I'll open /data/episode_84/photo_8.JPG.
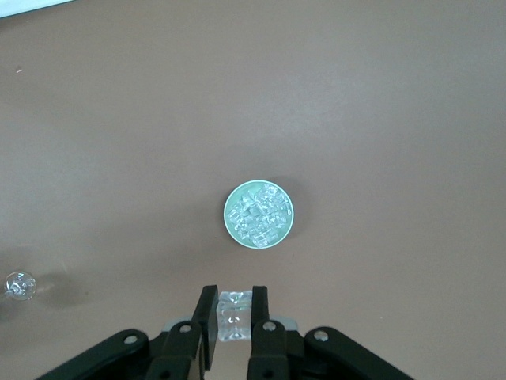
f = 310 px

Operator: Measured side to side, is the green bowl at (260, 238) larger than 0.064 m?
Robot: Yes
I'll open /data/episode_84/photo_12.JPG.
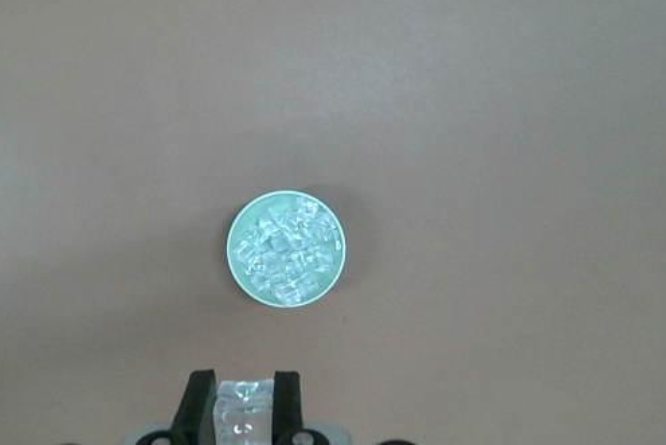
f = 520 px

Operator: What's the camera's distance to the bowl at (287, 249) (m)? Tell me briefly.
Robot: Roughly 0.594 m.
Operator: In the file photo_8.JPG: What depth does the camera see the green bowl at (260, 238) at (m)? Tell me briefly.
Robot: Close to 0.596 m.
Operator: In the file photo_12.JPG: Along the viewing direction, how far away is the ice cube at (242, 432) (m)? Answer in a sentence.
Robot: The ice cube at (242, 432) sits about 0.152 m away.
